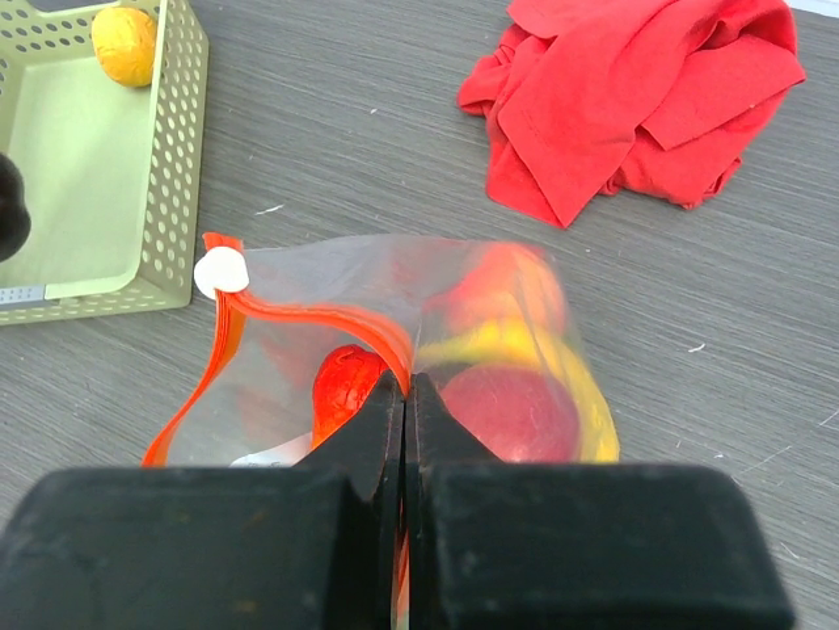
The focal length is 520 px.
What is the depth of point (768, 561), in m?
0.032
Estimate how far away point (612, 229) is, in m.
0.387
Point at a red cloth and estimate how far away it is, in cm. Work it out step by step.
Position in the image: (604, 97)
Opposite edges: (471, 113), (774, 113)
Size in the image = 774 - 471 = 303 px
Physical size ~ 20.8 cm
Depth = focal length * physical size / size in the image = 520 * 20.8 / 303 = 35.7 cm
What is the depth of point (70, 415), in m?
0.397
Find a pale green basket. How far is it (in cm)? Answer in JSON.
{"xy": [106, 154], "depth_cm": 45.9}
